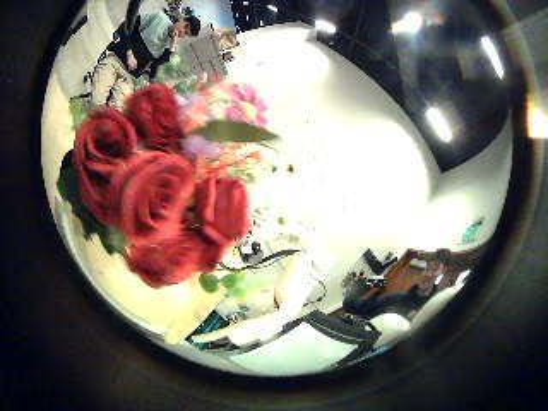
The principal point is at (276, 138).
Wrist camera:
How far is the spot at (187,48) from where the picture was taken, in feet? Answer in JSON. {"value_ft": 4.5}
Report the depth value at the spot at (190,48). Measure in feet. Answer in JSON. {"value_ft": 4.6}
